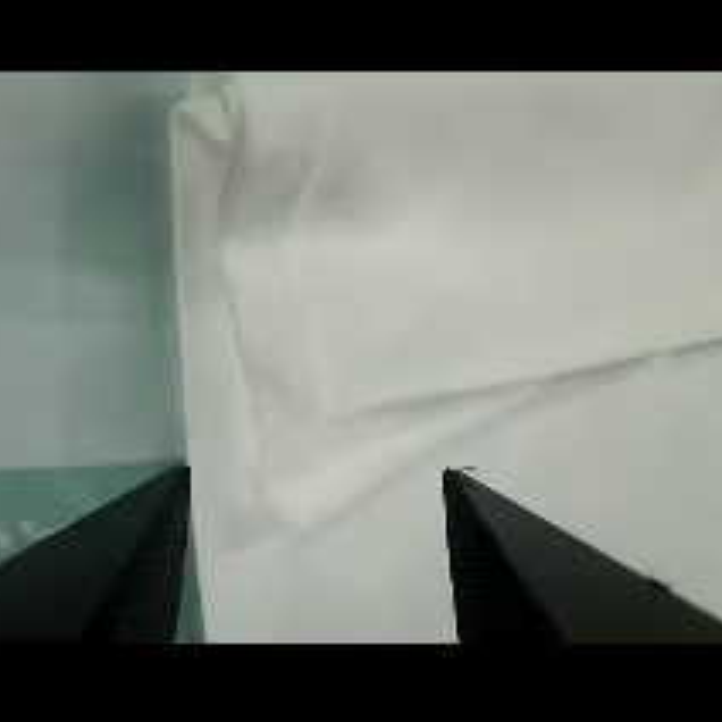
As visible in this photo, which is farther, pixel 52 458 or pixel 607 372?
pixel 607 372

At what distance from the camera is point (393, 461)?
25.0 centimetres

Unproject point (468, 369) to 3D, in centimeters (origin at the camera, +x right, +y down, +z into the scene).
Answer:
(3.3, 0.3, 25.0)

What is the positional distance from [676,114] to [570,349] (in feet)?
0.252

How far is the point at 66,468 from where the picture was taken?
210 mm

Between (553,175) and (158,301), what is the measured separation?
0.390 ft

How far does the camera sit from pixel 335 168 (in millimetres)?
213

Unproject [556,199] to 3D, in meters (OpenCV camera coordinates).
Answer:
(0.057, -0.048, 0.243)

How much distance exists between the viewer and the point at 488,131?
8.94 inches

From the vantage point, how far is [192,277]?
207 millimetres

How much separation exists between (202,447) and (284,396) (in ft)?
0.087

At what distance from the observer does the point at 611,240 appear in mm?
256

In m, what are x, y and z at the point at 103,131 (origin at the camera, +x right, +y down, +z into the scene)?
(-0.060, -0.053, 0.188)

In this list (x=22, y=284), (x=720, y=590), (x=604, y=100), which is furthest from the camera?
(x=720, y=590)

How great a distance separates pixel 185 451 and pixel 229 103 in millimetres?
92

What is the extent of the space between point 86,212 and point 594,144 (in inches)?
5.71

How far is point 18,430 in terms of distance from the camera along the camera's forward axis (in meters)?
0.202

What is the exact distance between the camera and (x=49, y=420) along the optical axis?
0.204 metres

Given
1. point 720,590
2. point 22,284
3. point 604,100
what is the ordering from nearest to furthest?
1. point 22,284
2. point 604,100
3. point 720,590

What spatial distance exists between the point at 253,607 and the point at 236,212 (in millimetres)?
121

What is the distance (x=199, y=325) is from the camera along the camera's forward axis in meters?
0.211

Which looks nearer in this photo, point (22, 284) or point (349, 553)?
point (22, 284)
